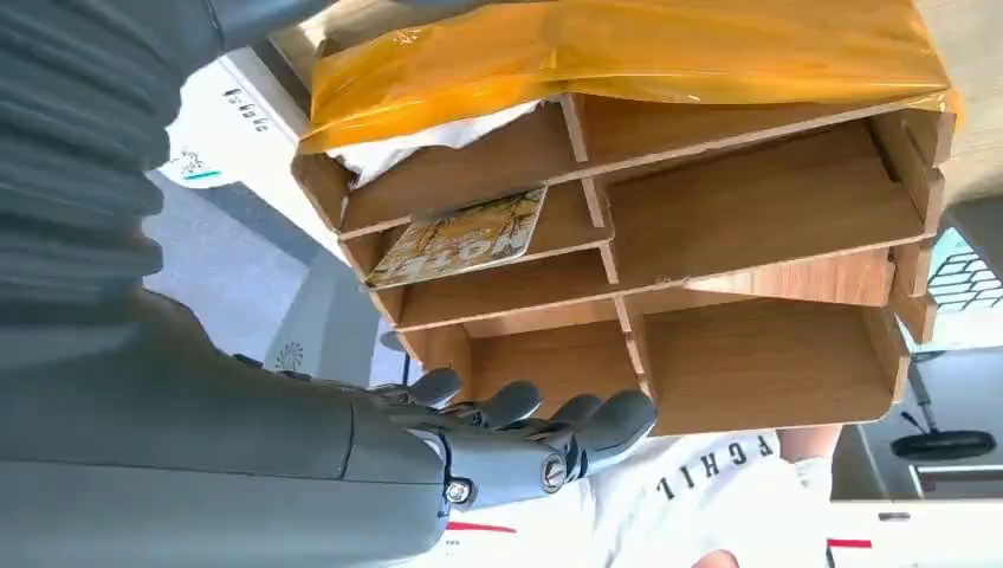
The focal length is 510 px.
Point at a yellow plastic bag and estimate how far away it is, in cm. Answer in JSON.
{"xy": [616, 52], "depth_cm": 15.0}
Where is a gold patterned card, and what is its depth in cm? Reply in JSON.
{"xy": [460, 238], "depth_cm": 16.1}
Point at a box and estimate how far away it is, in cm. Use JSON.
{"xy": [769, 354], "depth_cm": 23.4}
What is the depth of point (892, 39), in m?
0.142
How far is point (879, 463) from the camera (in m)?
2.140
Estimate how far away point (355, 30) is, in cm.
21.1
